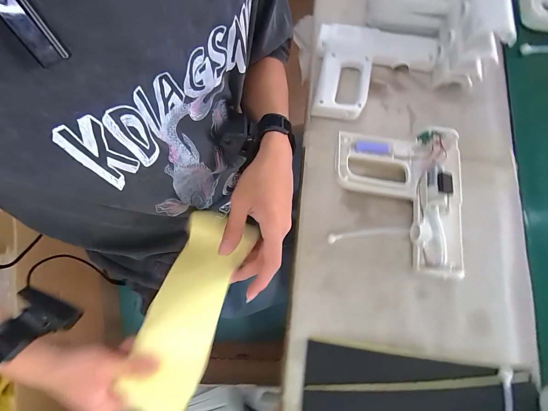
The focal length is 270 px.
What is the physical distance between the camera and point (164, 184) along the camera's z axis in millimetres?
285

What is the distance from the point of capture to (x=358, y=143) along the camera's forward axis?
1.384 ft

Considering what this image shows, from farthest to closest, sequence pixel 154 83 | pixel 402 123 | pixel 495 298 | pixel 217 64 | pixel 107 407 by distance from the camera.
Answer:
pixel 402 123 > pixel 495 298 > pixel 107 407 > pixel 217 64 > pixel 154 83

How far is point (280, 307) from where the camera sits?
869mm

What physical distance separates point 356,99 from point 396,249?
0.849 ft

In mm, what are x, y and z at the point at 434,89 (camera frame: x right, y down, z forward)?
(280, -202, 470)

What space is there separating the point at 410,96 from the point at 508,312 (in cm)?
36.3

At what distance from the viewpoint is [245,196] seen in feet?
0.966

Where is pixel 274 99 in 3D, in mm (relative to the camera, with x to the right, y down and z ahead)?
(1, -150, 380)

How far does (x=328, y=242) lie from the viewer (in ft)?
1.326

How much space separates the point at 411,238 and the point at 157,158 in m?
0.350

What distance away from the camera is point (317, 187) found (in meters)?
0.431

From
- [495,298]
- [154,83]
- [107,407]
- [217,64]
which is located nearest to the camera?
[154,83]

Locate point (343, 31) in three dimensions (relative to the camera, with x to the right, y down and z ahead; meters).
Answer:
(0.121, -0.305, 0.471)

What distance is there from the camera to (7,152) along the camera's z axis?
0.527 feet

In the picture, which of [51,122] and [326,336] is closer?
[51,122]

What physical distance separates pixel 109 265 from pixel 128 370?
5.25 inches

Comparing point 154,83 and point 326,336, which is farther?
point 326,336

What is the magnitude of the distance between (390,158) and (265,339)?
0.672 metres

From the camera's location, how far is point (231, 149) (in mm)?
337

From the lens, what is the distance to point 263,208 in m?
0.281

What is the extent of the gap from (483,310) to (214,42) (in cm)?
47.8

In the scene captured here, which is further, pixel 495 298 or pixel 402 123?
pixel 402 123
